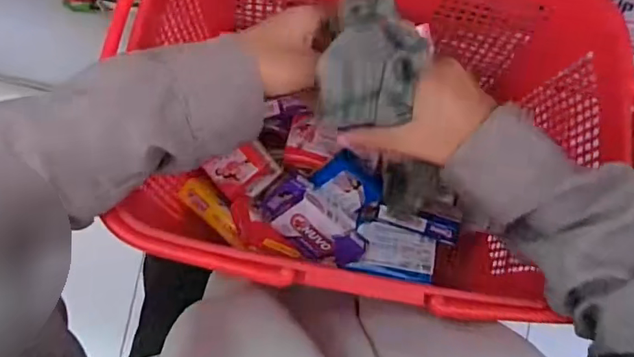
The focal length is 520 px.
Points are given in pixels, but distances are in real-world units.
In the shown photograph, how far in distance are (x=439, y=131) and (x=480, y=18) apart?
6.92 inches

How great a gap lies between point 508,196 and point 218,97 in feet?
0.668

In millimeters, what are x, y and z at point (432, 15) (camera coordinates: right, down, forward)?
(110, -156, 493)

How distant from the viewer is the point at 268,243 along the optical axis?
0.478 metres

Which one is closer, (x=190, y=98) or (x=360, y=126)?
(x=190, y=98)

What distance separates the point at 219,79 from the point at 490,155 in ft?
0.625

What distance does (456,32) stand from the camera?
0.505 meters

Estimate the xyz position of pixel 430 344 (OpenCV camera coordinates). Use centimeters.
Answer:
(8.0, 11.7, 36.2)

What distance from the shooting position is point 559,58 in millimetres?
473

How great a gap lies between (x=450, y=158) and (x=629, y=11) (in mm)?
270

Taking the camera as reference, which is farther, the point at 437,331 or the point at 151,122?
the point at 437,331

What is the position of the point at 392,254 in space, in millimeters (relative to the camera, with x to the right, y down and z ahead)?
(76, 76, 517)

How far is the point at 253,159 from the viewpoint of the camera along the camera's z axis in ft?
1.683

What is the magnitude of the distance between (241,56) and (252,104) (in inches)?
1.21

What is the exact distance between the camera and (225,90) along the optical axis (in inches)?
12.59

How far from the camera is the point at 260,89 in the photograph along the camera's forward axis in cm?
32.7

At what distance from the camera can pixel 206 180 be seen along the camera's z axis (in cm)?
50.8

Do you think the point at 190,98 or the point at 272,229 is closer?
the point at 190,98

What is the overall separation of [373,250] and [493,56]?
0.235 metres

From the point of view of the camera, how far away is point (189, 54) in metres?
0.309

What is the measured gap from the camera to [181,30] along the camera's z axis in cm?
44.3

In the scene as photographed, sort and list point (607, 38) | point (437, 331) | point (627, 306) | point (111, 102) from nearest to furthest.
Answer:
point (111, 102) → point (627, 306) → point (437, 331) → point (607, 38)

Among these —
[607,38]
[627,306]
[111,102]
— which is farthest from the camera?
[607,38]
